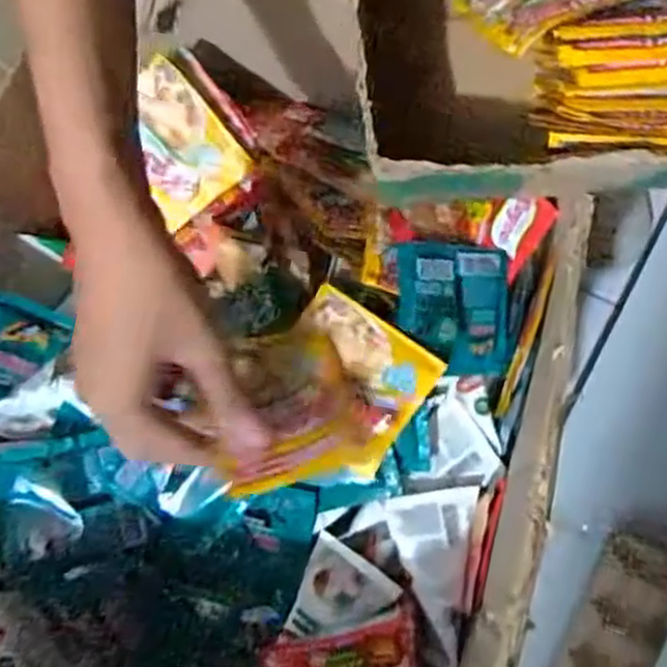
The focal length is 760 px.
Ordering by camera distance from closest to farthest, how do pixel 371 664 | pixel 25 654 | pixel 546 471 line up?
pixel 546 471 → pixel 371 664 → pixel 25 654

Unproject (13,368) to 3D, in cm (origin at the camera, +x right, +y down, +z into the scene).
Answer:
(-19.4, 2.1, 51.2)

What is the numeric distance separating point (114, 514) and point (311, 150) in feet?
0.833

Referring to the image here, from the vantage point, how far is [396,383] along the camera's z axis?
0.441 metres

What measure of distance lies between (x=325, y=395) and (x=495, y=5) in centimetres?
21.5

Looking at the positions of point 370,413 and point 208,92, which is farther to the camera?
point 208,92

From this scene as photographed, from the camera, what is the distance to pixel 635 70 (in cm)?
26.8

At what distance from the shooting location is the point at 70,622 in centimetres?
48.8

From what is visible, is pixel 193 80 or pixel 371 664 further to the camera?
pixel 193 80

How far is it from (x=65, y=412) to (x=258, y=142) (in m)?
0.205

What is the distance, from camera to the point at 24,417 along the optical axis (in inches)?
20.70

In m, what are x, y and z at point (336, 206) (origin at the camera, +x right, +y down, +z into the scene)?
(0.004, -0.079, 0.476)

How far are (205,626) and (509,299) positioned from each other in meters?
0.272

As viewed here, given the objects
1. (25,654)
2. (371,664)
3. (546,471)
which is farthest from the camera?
(25,654)

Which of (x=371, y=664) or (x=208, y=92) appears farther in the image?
(x=208, y=92)

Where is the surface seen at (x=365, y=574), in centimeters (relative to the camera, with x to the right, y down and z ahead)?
(2.0, 13.9, 44.7)

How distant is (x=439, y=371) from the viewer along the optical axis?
0.438 meters

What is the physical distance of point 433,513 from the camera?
0.451m

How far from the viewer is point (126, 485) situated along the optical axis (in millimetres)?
490

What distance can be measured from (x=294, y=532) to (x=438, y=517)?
8.7cm

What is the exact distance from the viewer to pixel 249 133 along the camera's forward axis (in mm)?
497

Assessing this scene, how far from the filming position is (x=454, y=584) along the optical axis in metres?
0.441

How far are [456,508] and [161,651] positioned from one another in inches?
7.74
